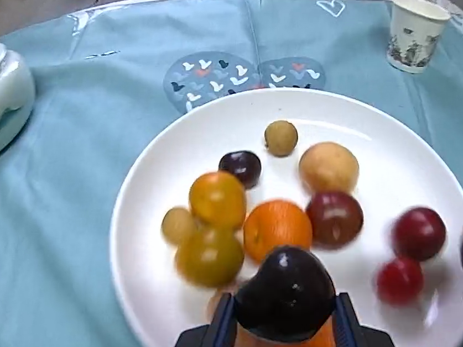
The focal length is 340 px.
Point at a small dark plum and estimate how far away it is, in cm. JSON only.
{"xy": [240, 168], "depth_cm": 24.0}
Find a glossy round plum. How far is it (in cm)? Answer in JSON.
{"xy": [286, 304], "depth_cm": 10.7}
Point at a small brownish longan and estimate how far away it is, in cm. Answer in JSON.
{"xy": [281, 138], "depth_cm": 26.1}
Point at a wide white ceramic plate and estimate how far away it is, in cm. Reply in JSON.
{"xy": [151, 218], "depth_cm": 22.2}
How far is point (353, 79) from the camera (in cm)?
34.3
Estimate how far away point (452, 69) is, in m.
0.38
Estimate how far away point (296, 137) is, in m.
0.27
